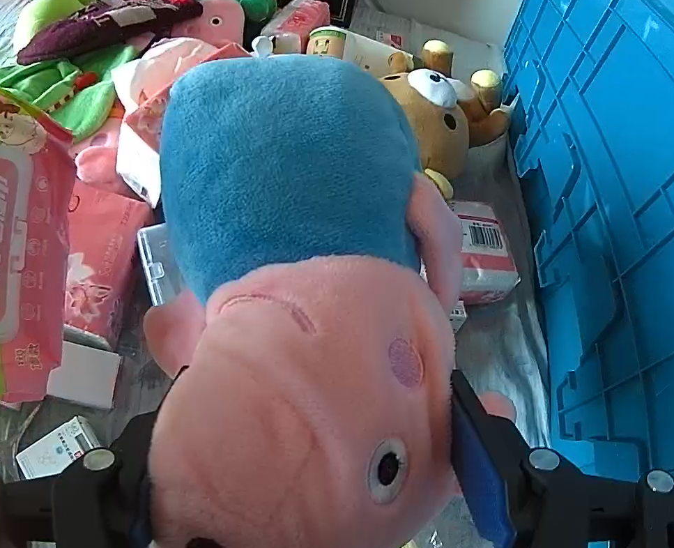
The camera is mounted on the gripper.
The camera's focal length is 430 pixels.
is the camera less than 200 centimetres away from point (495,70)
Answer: Yes
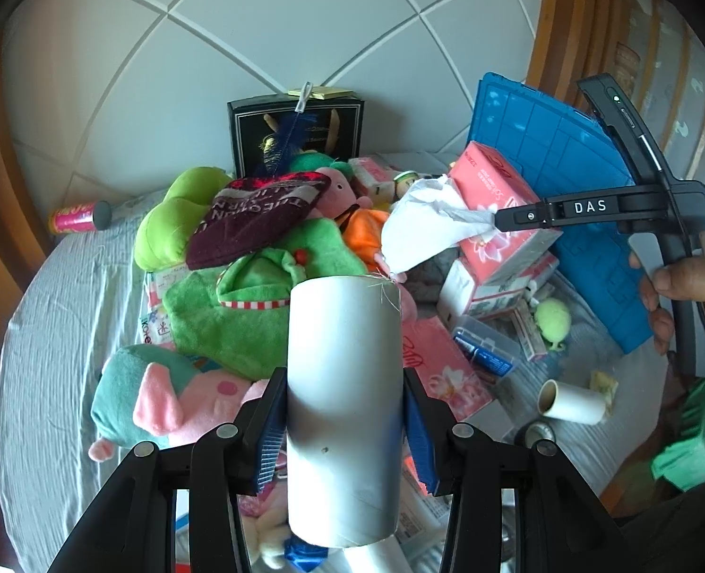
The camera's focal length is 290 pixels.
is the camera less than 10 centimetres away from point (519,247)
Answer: No
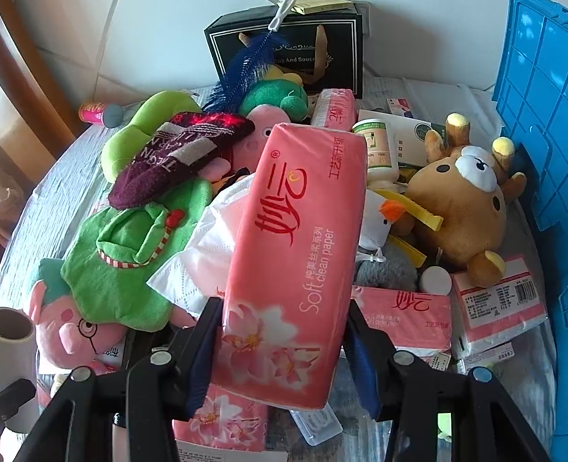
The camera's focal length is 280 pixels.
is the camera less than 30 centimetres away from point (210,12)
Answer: No
